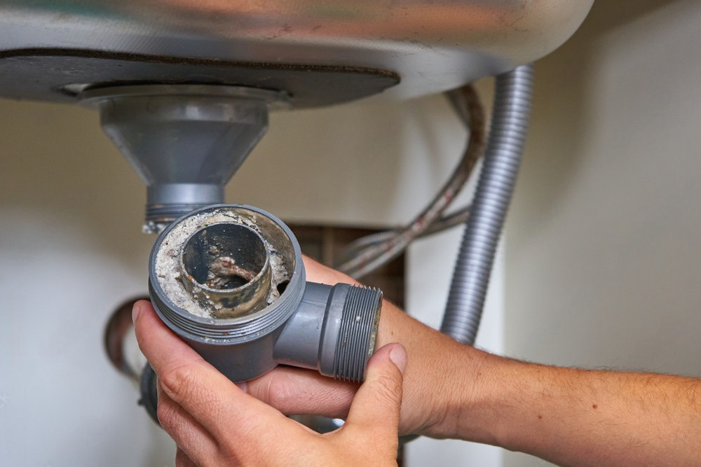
width of the grey flexible conduit (mm) ... 24
the plastic pipe fitting at (256, 297) longest visible dimension (mm) ... 116
the grey flexible conduit range from camera (mm) ... 700
the plastic pipe fitting at (256, 297) width, estimated (mm) ... 75
the threaded pipe end at (357, 332) tip-to-tip length (mm) ... 47
